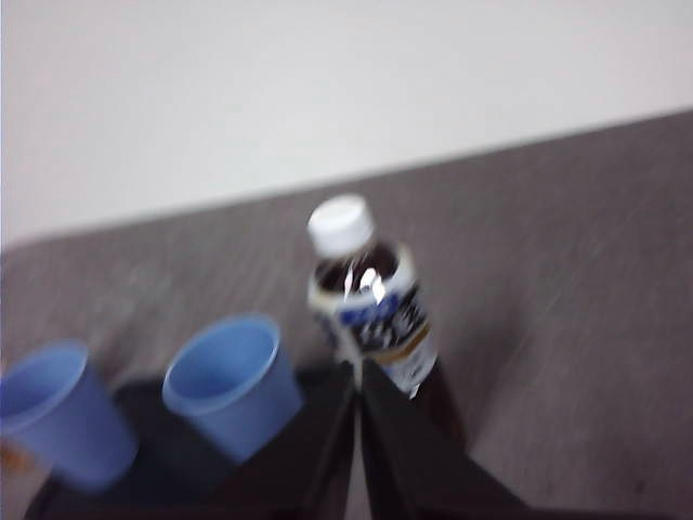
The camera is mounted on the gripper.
How far must the arm move sideways so the gripper is aligned with the bottle seen at (x=364, y=300)? Tell me briefly. For the bottle seen at (x=364, y=300): 0.004 meters right.
After going 0.17 meters forward, am I still short of the bottle seen at (x=364, y=300)? Answer yes or no. no
